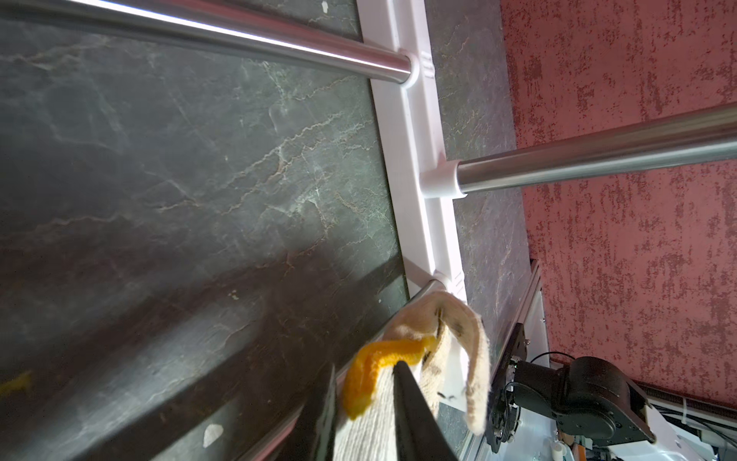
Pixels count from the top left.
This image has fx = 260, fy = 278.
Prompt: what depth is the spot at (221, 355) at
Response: 12.5 centimetres

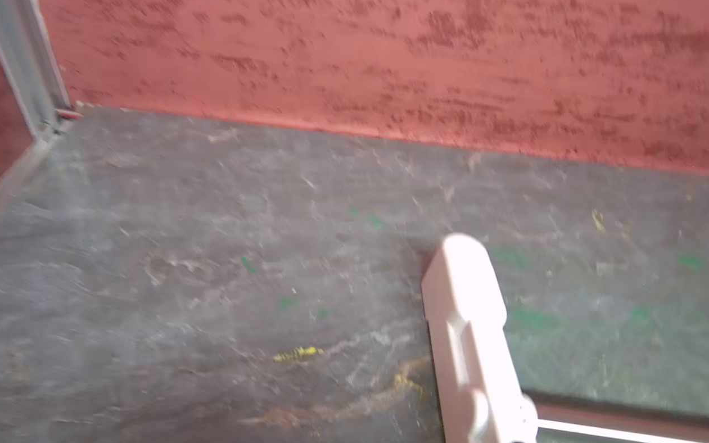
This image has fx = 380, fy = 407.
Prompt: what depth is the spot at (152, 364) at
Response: 20.9 centimetres

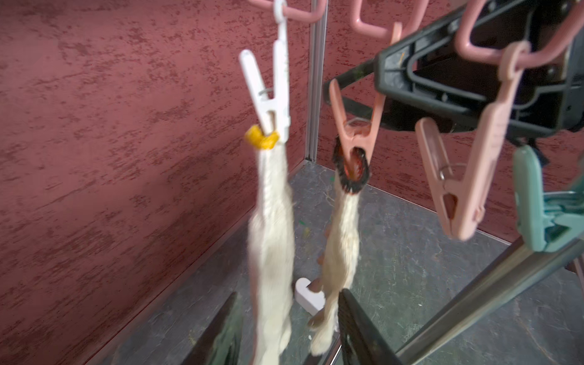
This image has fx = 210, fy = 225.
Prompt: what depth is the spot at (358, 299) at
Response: 44.2 centimetres

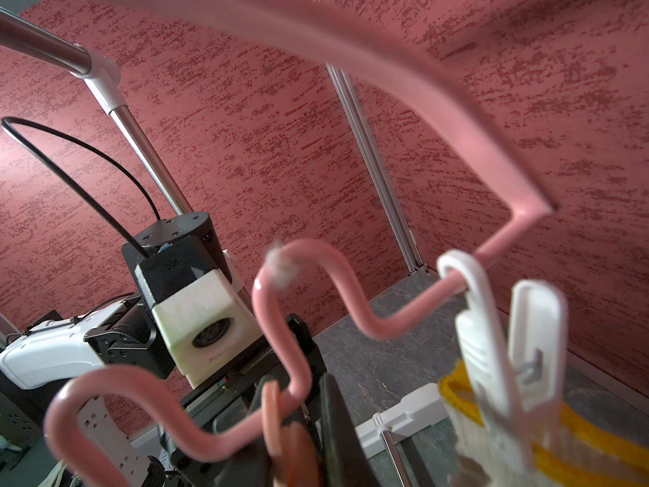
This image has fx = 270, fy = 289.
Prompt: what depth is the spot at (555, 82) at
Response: 29.7 centimetres

